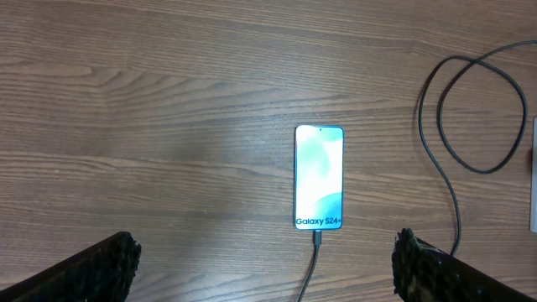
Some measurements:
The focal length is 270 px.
**Question:** distance left right from fingers to the phone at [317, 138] (mm)? Answer in JSON. Count right as positive.
**Answer:** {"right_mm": 73}

